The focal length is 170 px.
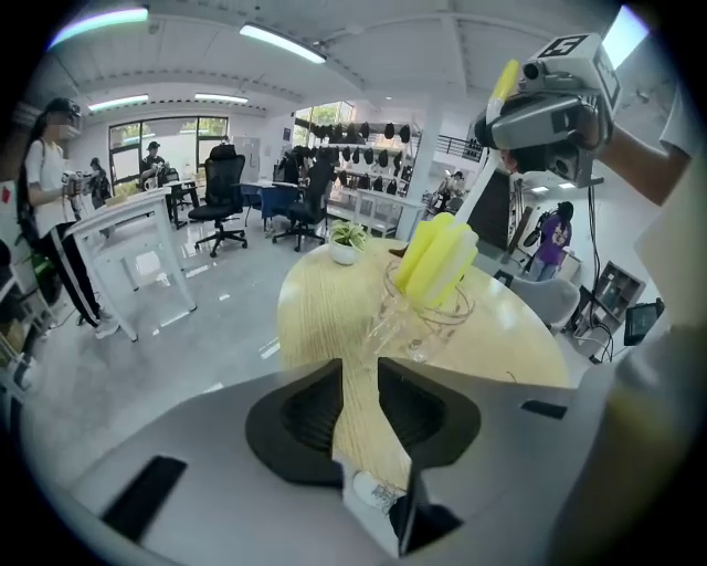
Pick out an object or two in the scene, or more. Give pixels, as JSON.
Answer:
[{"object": "clear cup", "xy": [426, 320]}]

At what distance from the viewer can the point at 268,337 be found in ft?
3.09

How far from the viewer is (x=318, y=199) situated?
1.73m

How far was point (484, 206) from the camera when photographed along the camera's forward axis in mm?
3517

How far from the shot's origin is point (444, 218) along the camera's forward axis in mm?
139

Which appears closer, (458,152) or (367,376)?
(367,376)

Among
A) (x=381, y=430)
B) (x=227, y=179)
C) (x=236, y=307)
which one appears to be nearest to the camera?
(x=381, y=430)

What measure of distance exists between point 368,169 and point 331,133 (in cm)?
105.7

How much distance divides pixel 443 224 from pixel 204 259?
2.10 m

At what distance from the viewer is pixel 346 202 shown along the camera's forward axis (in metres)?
3.63

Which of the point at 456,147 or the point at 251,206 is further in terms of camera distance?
the point at 456,147

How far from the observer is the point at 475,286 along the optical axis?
0.36m

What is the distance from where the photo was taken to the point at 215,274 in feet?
4.16

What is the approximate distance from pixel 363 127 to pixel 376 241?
2855 mm

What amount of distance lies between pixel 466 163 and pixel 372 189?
11.248 feet

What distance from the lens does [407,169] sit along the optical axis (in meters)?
2.40

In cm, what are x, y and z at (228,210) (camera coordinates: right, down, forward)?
(-131.9, -71.7, 140.9)

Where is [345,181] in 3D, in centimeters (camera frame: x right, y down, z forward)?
(-18.5, -175.9, 274.0)
